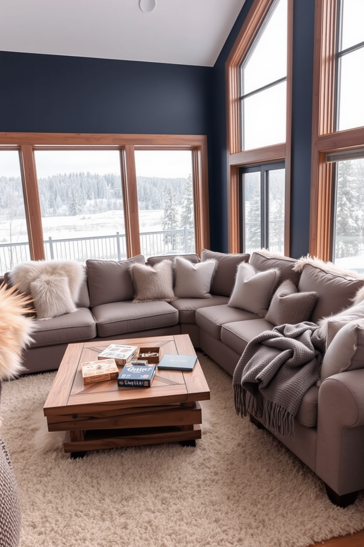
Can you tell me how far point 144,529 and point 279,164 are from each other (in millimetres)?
3596

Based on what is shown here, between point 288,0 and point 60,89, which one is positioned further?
point 60,89

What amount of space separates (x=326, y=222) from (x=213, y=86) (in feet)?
8.87

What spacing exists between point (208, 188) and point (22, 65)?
8.69ft

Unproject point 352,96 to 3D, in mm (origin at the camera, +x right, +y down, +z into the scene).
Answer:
(1417, -1469, 3352)

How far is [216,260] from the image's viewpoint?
4297 mm

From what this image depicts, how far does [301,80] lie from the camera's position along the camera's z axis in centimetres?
372

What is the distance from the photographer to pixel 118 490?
211 centimetres

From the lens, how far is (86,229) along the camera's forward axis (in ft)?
17.1

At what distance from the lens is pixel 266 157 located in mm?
4344

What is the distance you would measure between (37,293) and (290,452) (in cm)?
249

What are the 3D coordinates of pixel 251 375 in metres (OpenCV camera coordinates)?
(0.39, 0.58, 2.28)

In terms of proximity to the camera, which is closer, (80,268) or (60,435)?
(60,435)

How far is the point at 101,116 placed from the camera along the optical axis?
4.90 meters

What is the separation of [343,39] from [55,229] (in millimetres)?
3681

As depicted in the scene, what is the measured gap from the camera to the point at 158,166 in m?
5.39

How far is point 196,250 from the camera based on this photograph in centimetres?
572

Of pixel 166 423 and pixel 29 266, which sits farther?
pixel 29 266

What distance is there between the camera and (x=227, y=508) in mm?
1955

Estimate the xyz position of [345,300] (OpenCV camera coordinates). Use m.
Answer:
(1.09, 0.18, 2.70)

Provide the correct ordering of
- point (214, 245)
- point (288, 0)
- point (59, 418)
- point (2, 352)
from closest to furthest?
point (2, 352) → point (59, 418) → point (288, 0) → point (214, 245)

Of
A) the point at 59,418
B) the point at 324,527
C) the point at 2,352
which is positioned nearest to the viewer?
the point at 2,352

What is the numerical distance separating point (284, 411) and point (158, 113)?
13.7ft
